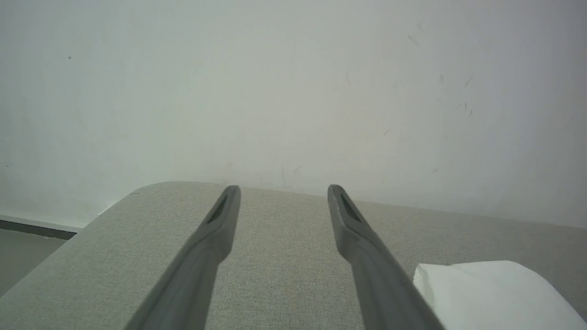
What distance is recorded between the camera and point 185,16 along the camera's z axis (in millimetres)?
451

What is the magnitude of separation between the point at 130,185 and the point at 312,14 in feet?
2.193

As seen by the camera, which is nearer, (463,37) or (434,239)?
(434,239)

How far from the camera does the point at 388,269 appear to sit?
0.064m

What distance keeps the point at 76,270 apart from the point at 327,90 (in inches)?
20.12

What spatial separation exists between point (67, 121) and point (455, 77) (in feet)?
3.147

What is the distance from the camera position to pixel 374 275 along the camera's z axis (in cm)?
6.4

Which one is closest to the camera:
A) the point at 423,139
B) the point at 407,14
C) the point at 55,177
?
the point at 407,14

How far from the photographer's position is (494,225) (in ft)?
1.373

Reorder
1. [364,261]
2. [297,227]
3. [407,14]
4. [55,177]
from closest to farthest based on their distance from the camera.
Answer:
[364,261] < [297,227] < [407,14] < [55,177]

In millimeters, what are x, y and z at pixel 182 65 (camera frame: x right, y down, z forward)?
(-246, -244, 496)

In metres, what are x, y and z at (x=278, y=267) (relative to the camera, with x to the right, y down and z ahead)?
(-0.017, 0.112, 0.269)

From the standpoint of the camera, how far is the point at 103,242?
0.293 m

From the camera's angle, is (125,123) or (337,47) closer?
(337,47)

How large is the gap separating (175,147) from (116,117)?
0.532 ft

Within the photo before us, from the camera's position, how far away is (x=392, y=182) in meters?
0.596

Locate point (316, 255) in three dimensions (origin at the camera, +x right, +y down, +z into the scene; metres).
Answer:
(0.031, 0.105, 0.293)

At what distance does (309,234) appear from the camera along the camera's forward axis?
13.10 inches

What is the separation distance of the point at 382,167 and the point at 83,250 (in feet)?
1.957

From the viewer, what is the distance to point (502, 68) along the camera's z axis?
448mm

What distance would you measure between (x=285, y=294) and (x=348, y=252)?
188 mm

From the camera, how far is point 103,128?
1.898 feet

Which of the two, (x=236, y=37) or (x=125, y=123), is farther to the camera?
(x=125, y=123)
